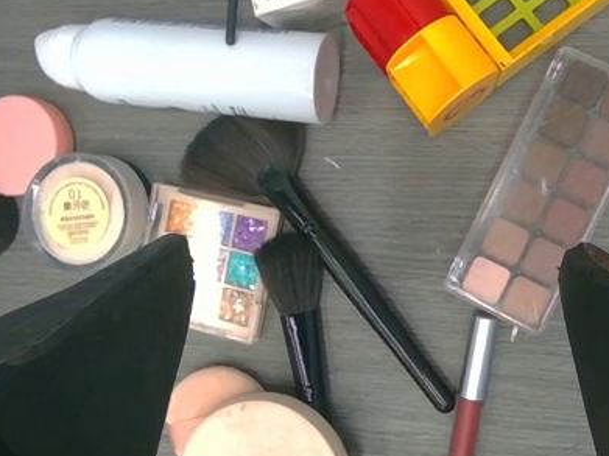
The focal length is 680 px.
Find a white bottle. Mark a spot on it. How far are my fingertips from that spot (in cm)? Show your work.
Where the fingertips would meet: at (373, 258), depth: about 14.9 cm
White bottle: at (159, 66), depth: about 32.2 cm
Ahead = object depth - fingertip depth = 32.2 - 14.9 = 17.3 cm
Right of the fingertips: about -10.6 cm
Down from the fingertips: about -7.1 cm
Straight-line distance = sqrt(ahead^2 + right^2 + down^2) = sqrt(17.3^2 + (-10.6)^2 + (-7.1)^2) = 21.5 cm
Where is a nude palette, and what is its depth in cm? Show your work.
Location: (591, 109)
Opposite edges: (502, 165), (600, 213)
Size in the image = sqrt((600 - 502)^2 + (213 - 165)^2) = 109 px
Actual size: about 5.1 cm
Distance from the camera = focal length * actual size / size in the image = 680 * 5.1 / 109 = 31.8 cm
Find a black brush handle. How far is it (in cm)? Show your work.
Location: (278, 184)
Opposite edges: (265, 169), (454, 402)
Size in the image = sqrt((454 - 265)^2 + (402 - 169)^2) = 300 px
Actual size: about 14.9 cm
Distance from the camera = focal length * actual size / size in the image = 680 * 14.9 / 300 = 33.8 cm
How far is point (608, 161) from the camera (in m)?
0.316
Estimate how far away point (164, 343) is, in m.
0.132
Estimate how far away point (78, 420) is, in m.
0.095
